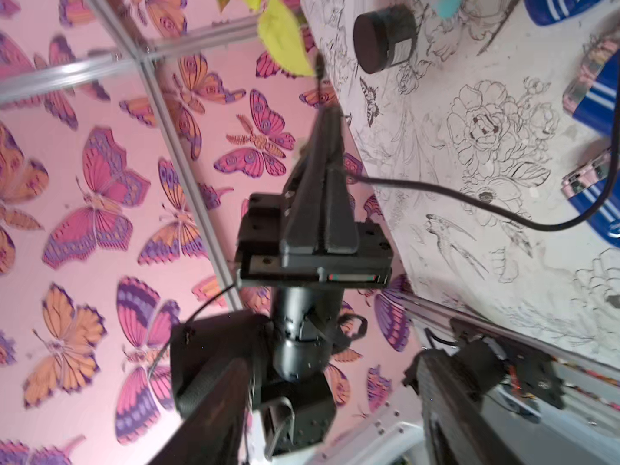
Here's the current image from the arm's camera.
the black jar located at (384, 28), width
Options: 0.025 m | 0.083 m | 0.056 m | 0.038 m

0.083 m

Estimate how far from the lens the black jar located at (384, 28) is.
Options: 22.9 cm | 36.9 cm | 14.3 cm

36.9 cm

